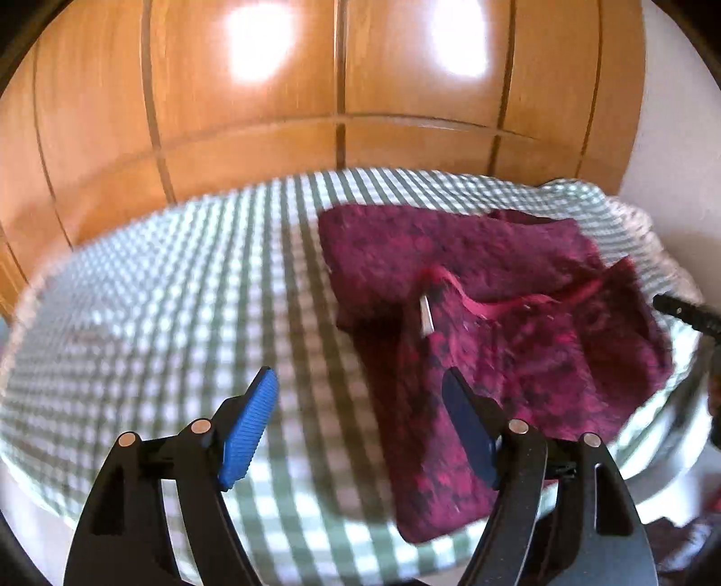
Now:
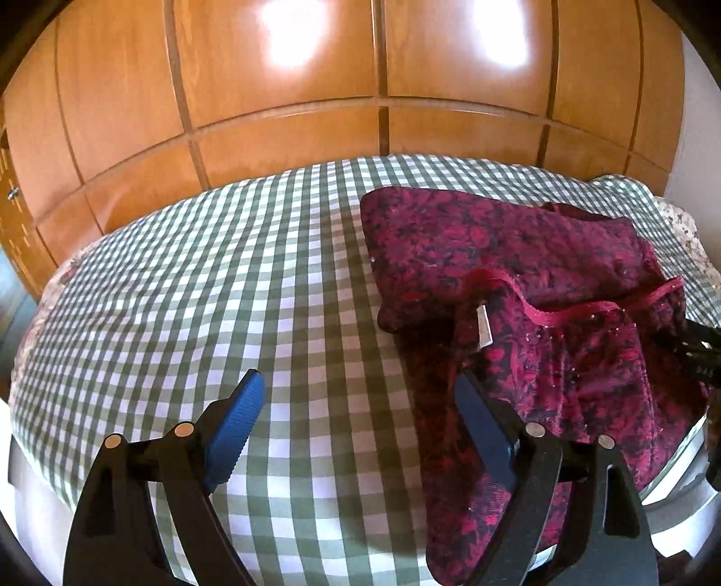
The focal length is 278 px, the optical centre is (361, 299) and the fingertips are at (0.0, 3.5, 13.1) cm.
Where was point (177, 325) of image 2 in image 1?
[156, 336]
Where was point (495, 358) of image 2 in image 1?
[437, 345]
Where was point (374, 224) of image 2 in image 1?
[330, 238]
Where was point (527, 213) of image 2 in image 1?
[470, 222]
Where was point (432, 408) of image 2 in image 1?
[387, 393]
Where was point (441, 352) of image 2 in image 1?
[391, 345]
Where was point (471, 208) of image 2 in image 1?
[418, 220]
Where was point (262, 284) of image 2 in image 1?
[232, 295]
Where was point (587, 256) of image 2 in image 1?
[526, 256]
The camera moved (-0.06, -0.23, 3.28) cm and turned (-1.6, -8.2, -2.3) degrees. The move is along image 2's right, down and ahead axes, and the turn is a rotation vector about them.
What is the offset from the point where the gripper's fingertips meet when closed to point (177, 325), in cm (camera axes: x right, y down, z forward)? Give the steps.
In image 1: (156, 336)
Lens distortion: too large to triangulate
Depth by eye ≈ 24.0 cm
Right of the camera ≈ -18.9 cm
Down from the camera ≈ 2.6 cm
From the fingertips = (right, down, depth) − fingertips = (-18.9, 2.6, 24.0) − (0.0, 3.5, 13.1) = (-18.9, -0.9, 10.9) cm
Would the fingertips close on that exact spot? no
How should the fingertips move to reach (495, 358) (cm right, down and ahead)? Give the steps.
In image 1: (437, 345)
Lens distortion: too large to triangulate
Depth by eye ≈ 11.5 cm
Right of the camera ≈ 6.2 cm
Down from the camera ≈ 2.7 cm
From the fingertips = (right, down, depth) − fingertips = (6.2, 2.7, 11.5) − (0.0, 3.5, 13.1) = (6.2, -0.8, -1.6) cm
Would the fingertips close on that exact spot? no
